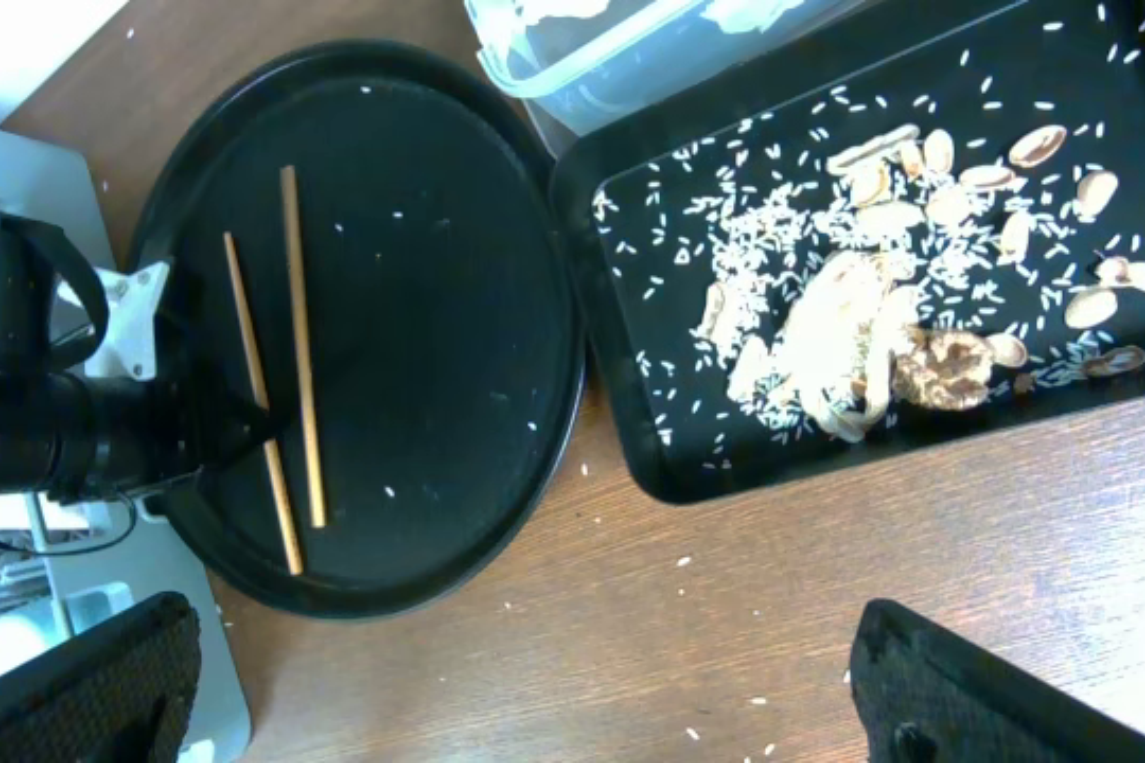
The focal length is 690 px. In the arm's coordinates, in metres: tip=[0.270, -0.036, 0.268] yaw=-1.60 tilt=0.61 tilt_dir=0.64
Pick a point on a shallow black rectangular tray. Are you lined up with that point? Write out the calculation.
Shallow black rectangular tray: pixel (889, 54)
Spot straight below the gripper: (737, 469)
Offset right in the image: about 0.070 m
Offset up in the image: about 0.197 m
Image right, in the arm's axes = (cos(yaw), sin(yaw)) = (cos(-1.60), sin(-1.60)) = (-0.029, -1.000)
Image up, in the arm's axes = (-sin(yaw), cos(yaw)) = (1.000, -0.029)
Move = offset right * image right + offset up * image up = 0.070 * (-0.029, -1.000) + 0.197 * (1.000, -0.029) = (0.195, -0.076) m
Target = tip + move = (0.270, -0.036) + (0.195, -0.076) = (0.465, -0.112) m
Distance to move = sqrt(0.195^2 + (-0.076)^2) = 0.209 m
Lined up (within 0.02 m)? 0.209 >= 0.02, so no
